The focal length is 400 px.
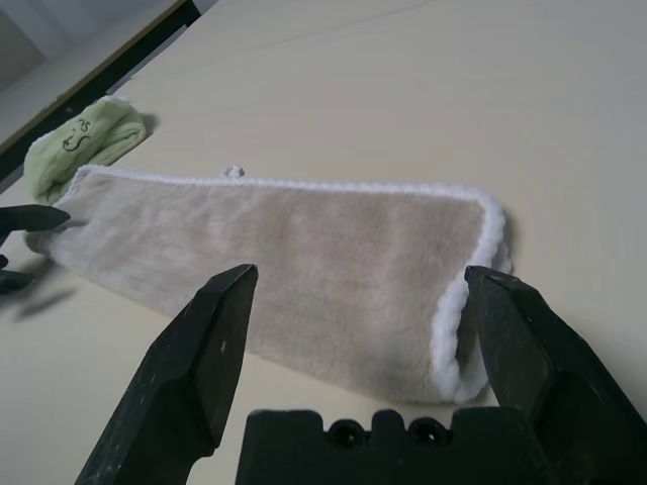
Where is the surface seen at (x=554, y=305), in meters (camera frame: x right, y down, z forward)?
(0.100, 0.027, 0.168)

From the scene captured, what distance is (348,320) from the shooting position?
20.2 cm

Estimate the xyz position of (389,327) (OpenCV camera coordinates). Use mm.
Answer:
(34, 41, 189)

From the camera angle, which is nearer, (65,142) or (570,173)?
(570,173)

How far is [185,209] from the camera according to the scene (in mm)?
345

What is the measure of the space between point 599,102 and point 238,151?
11.53 inches

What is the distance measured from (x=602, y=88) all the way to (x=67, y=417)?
385 millimetres

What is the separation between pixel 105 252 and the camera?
356mm

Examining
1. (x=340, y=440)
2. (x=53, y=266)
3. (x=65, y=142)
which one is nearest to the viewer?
(x=340, y=440)

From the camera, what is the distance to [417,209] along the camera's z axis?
0.230m

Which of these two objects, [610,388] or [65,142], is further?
[65,142]

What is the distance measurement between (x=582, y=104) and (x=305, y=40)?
391mm

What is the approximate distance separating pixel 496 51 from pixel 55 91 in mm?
1313

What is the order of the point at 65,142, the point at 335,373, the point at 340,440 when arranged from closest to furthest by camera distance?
the point at 340,440 < the point at 335,373 < the point at 65,142

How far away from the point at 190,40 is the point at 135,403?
94.1 centimetres

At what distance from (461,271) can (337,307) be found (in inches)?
2.57

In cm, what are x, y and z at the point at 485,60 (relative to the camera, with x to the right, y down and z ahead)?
(13.3, -14.5, 31.4)

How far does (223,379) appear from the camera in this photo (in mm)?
96

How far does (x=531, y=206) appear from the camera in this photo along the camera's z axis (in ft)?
0.673

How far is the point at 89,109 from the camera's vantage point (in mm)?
515

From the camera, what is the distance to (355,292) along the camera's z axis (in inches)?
8.33

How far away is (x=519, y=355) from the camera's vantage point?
8.9cm

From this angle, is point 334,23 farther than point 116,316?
Yes
